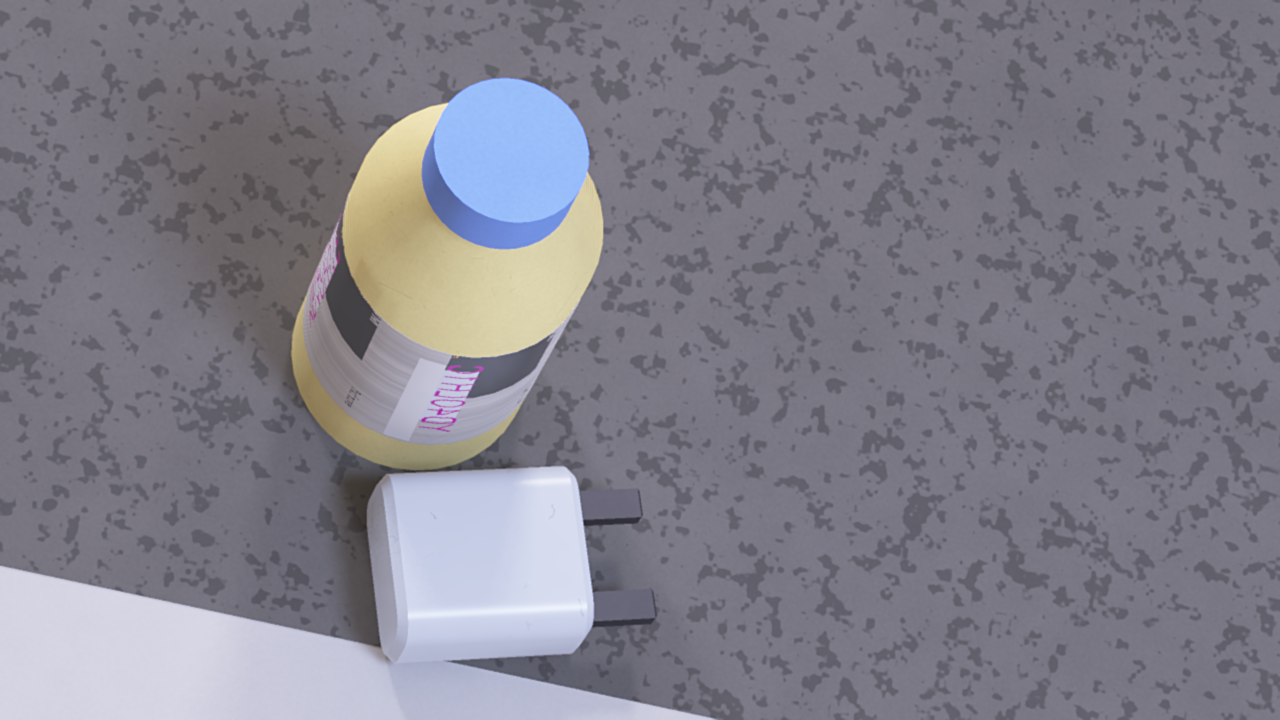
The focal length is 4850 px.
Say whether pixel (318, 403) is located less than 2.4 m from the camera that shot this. Yep.
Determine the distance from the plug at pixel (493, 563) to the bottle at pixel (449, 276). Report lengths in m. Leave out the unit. 0.074
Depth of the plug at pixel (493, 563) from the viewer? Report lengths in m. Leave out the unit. 0.978
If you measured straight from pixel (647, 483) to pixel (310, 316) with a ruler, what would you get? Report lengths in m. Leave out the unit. 0.082
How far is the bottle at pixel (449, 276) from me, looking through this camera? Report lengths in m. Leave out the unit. 0.932
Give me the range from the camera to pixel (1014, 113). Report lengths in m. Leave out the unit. 1.071
